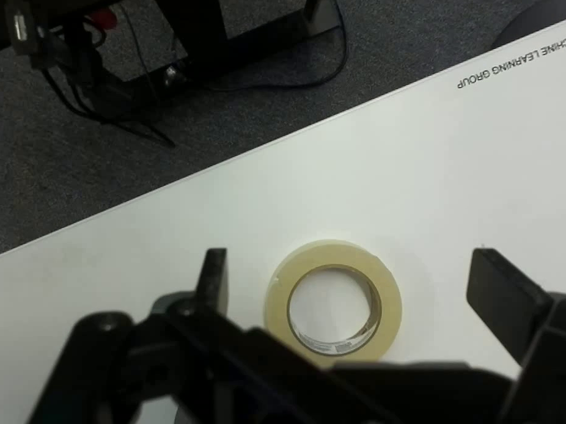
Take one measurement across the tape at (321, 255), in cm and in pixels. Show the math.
True span ≈ 12.0 cm
Edge pixels: (277, 267), (393, 339)
Span in pixels = √((393 − 277)² + (339 − 267)²) = 137 px
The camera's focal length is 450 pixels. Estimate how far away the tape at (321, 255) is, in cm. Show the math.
Distance from the camera = focal length × true span ÷ span in pixels = 450 × 12.0 ÷ 137 = 39.4 cm
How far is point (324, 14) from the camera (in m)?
1.076
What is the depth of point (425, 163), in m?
0.403
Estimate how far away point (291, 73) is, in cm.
114.0
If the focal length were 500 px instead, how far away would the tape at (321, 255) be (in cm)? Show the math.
Distance from the camera = focal length × true span ÷ span in pixels = 500 × 12.0 ÷ 137 = 43.8 cm
